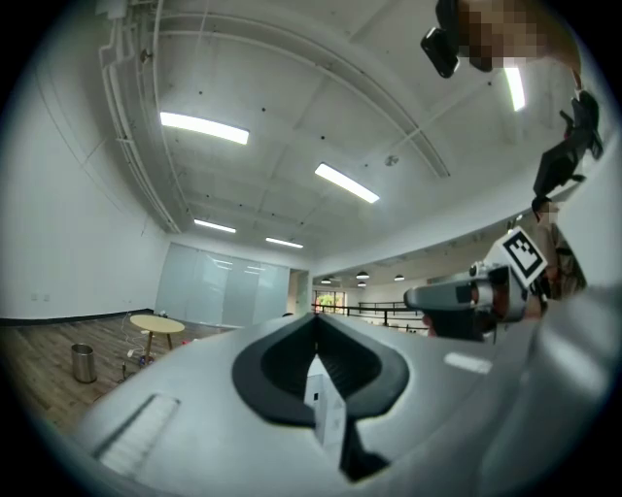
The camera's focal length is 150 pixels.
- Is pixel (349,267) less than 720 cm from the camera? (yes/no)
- yes
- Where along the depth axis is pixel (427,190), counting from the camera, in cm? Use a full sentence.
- Along the camera's viewing axis, pixel (427,190) is 238.8 cm out.
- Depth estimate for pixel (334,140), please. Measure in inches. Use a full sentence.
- The camera sees pixel (334,140) at a depth of 80.4 in.
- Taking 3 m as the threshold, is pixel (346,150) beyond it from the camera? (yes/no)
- no
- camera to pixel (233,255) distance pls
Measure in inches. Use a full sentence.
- The estimated depth of pixel (233,255) from the camera is 161.8 in.
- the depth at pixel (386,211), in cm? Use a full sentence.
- From the lens, pixel (386,211) is about 318.5 cm away.
